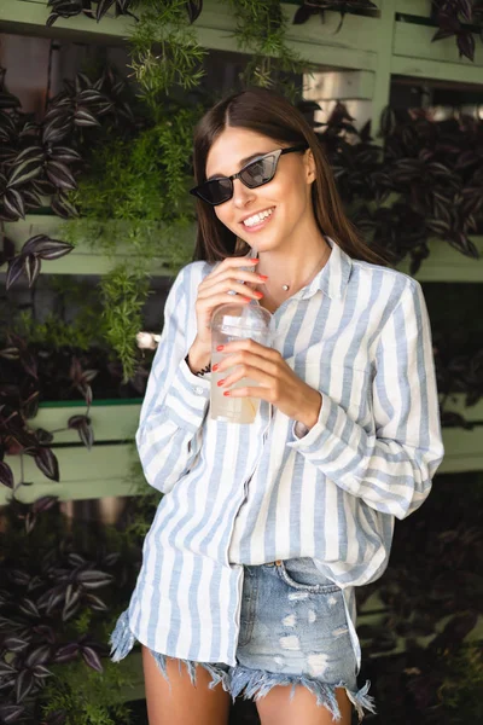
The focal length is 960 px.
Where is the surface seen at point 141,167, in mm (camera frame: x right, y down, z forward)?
(-222, -435, 2139)

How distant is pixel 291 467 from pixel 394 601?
1.33 m

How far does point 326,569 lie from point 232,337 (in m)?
0.43

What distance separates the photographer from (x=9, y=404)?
6.91 feet

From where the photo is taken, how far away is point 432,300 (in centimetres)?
279

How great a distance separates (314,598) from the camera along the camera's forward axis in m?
1.59

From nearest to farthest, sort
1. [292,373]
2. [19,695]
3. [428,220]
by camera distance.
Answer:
[292,373]
[19,695]
[428,220]

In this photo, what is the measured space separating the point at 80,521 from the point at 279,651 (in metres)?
0.88

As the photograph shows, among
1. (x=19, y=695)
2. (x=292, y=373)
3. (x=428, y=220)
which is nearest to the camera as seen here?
(x=292, y=373)

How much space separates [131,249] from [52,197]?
0.24 m

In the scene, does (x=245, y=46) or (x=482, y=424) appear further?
(x=482, y=424)

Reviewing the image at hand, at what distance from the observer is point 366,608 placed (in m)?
2.76

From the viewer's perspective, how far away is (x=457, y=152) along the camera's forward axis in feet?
8.21

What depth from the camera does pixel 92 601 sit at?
7.19 ft

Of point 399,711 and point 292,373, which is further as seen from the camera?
point 399,711

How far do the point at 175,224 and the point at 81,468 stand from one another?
614 millimetres

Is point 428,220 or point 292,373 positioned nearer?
point 292,373

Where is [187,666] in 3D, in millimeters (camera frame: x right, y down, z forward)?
(-91, 514, 1621)

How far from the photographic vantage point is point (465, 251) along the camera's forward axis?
99.0 inches

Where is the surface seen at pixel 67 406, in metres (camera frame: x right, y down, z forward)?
(-0.40, 0.10, 2.21)

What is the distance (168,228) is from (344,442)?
904 millimetres

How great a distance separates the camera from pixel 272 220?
1.59 metres

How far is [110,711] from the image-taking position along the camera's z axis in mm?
2371
